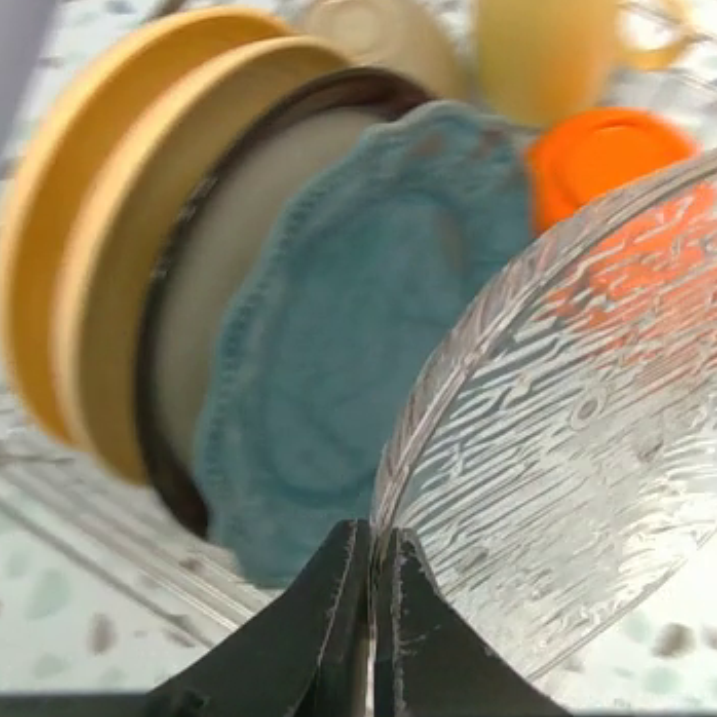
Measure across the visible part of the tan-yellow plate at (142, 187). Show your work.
Actual span ≈ 14.6 cm
Edge pixels: (70, 426), (261, 42)
Apparent span = √((261 − 70)² + (426 − 42)²) = 429 px
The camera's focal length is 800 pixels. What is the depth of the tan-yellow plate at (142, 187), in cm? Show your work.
Distance from the camera = focal length × actual span / apparent span = 800 × 14.6 / 429 = 27.2 cm
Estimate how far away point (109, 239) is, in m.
0.247
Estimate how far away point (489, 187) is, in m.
0.332
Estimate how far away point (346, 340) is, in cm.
30.6
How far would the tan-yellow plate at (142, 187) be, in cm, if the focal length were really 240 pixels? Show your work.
Distance from the camera = focal length × actual span / apparent span = 240 × 14.6 / 429 = 8.2 cm
